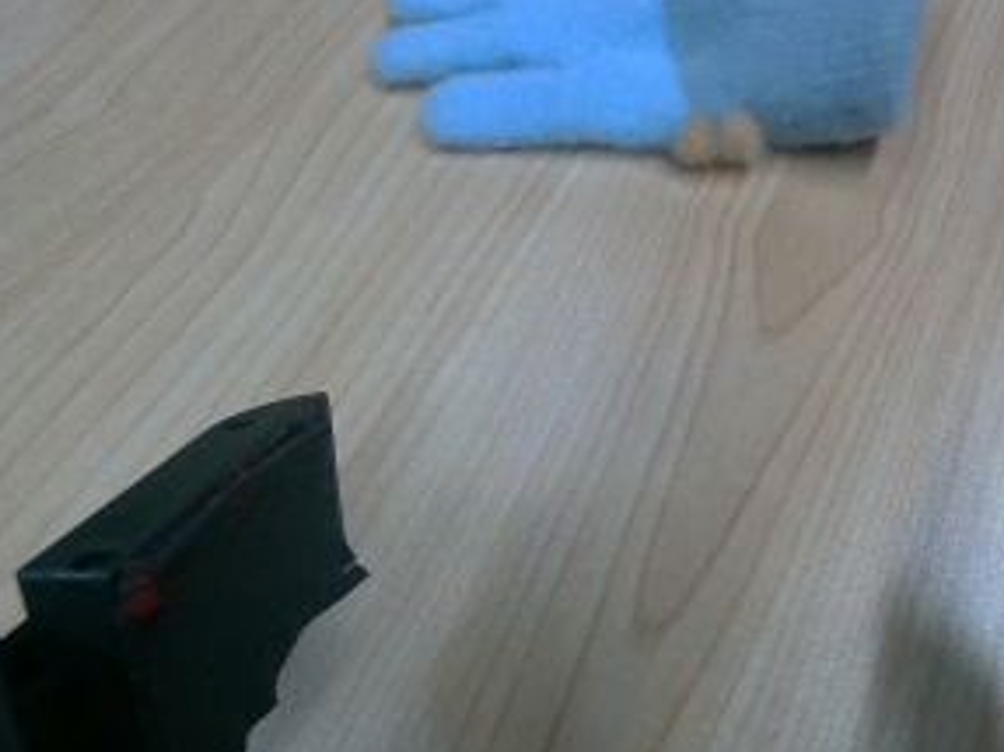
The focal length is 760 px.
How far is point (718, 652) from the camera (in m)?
0.110
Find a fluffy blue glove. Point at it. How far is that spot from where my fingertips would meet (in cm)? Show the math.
Where the fingertips would meet: pixel (683, 456), depth ≈ 11.4 cm
Fluffy blue glove: pixel (708, 71), depth ≈ 16.1 cm
Ahead = object depth - fingertip depth = 16.1 - 11.4 = 4.7 cm
Right of the fingertips ≈ 0.9 cm
Down from the fingertips ≈ -7.9 cm
Distance = sqrt(ahead^2 + right^2 + down^2) = sqrt(4.7^2 + 0.9^2 + (-7.9)^2) = 9.2 cm
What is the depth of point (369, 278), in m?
0.154
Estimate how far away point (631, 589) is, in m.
0.116
